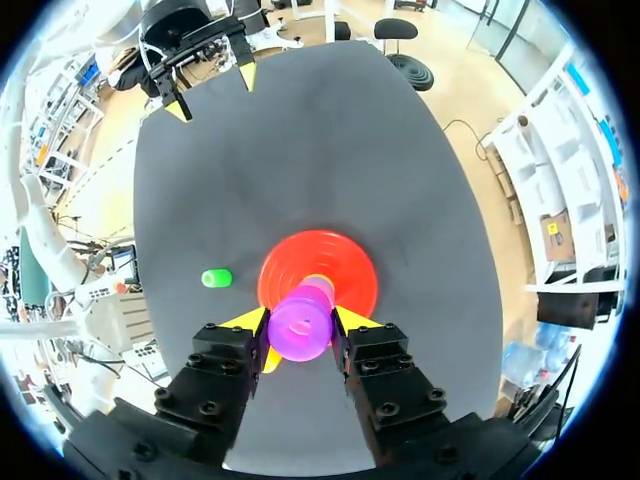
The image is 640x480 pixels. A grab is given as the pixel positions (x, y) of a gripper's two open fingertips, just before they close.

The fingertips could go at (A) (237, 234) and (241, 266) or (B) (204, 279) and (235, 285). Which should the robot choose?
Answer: B

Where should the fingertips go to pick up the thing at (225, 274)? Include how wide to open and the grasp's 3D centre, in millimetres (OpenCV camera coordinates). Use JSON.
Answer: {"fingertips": [[218, 262], [221, 293]], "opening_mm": 47, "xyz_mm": [-133, 66, 294]}

